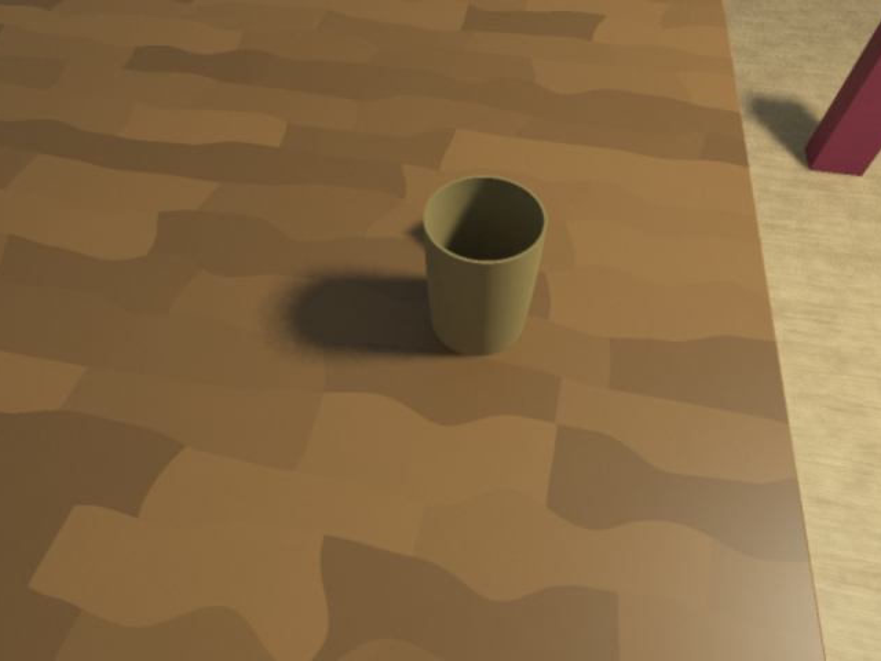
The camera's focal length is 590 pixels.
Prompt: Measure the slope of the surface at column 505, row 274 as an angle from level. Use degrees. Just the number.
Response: 90

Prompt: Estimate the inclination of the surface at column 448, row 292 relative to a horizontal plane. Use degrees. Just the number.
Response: 89

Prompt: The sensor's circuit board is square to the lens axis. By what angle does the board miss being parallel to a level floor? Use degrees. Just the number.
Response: 35

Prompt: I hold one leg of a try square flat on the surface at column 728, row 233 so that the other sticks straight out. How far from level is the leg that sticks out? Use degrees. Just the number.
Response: 90

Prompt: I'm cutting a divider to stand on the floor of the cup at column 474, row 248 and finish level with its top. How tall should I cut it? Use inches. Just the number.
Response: 3

